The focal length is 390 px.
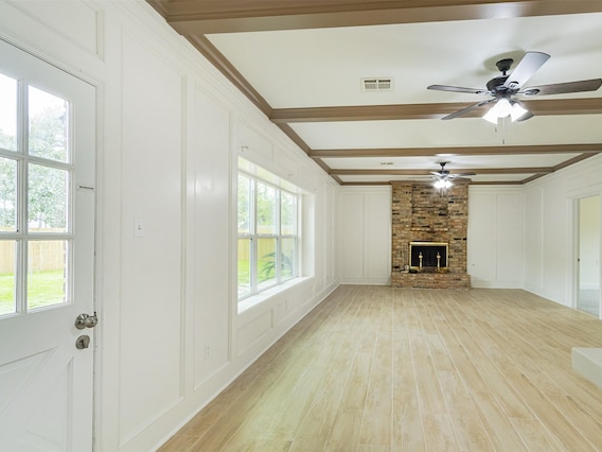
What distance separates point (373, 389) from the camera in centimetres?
345

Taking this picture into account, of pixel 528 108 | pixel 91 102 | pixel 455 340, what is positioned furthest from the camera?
pixel 455 340

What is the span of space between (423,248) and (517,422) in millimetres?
7913

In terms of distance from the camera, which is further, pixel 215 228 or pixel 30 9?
pixel 215 228

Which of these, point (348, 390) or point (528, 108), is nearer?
point (348, 390)

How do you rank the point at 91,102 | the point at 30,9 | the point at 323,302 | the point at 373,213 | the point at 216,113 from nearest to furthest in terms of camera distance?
the point at 30,9 < the point at 91,102 < the point at 216,113 < the point at 323,302 < the point at 373,213

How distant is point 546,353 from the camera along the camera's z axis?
451cm

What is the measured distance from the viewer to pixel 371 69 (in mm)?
3360

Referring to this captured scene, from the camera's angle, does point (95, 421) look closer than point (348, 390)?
Yes

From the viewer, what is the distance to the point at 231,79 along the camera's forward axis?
3.44 meters

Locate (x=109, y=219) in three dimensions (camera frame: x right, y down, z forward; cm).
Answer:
(-97, -4, 202)

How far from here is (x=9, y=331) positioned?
1.47 metres

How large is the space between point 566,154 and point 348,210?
17.7 feet

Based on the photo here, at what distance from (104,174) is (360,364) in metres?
3.20

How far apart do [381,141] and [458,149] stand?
56.1 inches

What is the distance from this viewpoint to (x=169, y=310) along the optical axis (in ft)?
8.53

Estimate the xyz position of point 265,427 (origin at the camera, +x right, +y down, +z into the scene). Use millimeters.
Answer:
(-250, 1423, 2793)

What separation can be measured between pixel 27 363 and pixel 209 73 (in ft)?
7.74

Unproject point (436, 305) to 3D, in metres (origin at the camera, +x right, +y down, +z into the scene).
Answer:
(2.66, 1.55, 7.66)

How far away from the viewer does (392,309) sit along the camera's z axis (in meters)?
7.25

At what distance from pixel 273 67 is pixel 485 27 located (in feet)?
5.48

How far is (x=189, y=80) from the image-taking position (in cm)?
284

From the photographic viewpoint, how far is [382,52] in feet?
9.95
